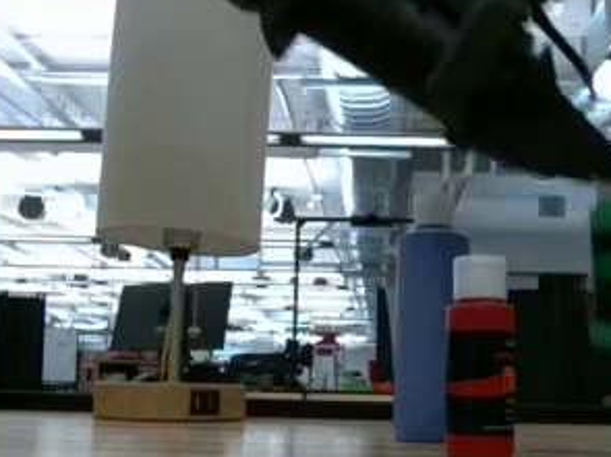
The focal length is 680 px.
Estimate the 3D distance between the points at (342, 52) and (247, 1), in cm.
7.9
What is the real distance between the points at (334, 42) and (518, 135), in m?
0.12
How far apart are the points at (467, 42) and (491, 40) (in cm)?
1.0
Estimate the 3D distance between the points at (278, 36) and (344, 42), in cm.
4.1
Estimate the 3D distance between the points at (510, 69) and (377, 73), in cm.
7.4
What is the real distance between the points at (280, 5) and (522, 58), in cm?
13.6
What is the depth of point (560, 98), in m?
0.34
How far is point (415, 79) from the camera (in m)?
0.36
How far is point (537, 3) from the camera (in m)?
0.28
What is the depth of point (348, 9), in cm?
35.7
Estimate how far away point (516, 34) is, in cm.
27.9
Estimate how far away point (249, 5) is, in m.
0.41
